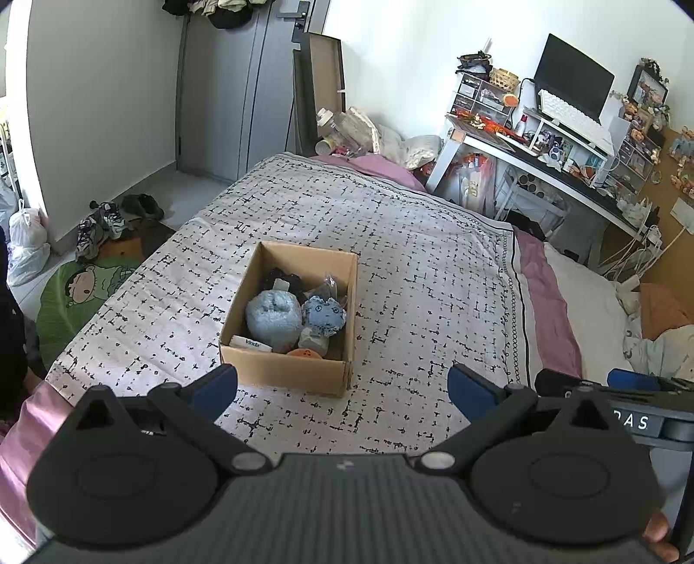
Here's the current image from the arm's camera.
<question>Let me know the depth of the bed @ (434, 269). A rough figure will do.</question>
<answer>roughly 66 centimeters</answer>
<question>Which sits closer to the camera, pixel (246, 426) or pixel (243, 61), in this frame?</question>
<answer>pixel (246, 426)</answer>
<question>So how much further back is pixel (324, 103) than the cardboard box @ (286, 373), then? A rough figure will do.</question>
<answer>roughly 71 centimeters</answer>
